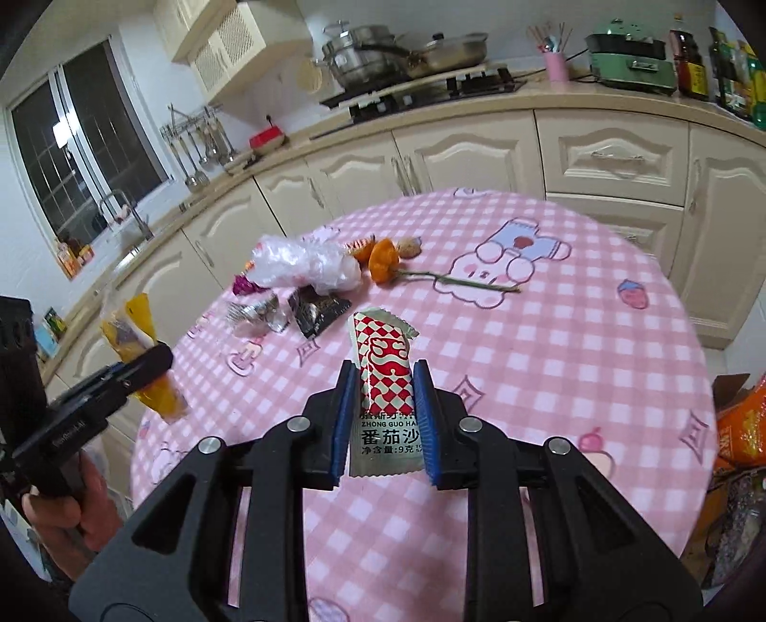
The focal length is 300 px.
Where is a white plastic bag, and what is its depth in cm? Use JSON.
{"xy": [306, 263], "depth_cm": 25.5}
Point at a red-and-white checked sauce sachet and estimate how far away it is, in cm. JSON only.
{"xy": [385, 383], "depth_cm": 11.3}
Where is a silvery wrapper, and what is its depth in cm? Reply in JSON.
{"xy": [261, 311], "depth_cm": 28.4}
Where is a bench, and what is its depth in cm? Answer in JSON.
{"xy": [574, 359], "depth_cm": 15.5}
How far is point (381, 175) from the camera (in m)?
0.885
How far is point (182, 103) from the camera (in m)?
1.217
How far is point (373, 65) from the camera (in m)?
0.845
